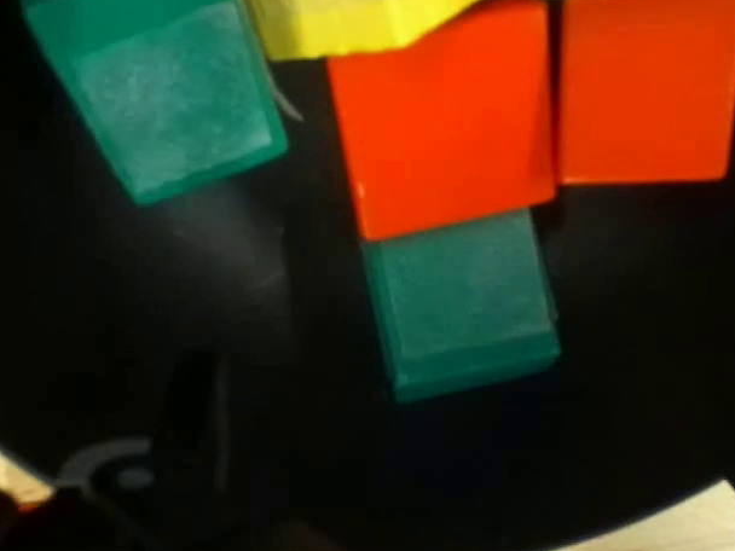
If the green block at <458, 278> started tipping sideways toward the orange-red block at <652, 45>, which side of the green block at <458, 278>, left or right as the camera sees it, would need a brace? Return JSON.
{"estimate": "right"}
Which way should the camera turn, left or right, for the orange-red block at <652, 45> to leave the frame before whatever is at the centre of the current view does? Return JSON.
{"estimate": "left"}
